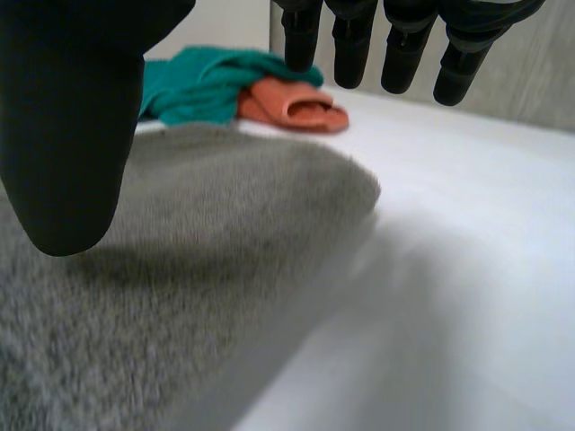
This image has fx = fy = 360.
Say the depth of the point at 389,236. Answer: The camera sees the point at 389,236 at a depth of 238mm.
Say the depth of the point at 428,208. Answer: The camera sees the point at 428,208 at a depth of 276mm.
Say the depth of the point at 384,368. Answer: The camera sees the point at 384,368 at a depth of 148mm.
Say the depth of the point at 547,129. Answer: The camera sees the point at 547,129 at a depth of 544mm.
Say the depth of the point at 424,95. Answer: The camera sees the point at 424,95 at a depth of 660mm.
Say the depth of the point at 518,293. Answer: The camera sees the point at 518,293 at a depth of 194mm.
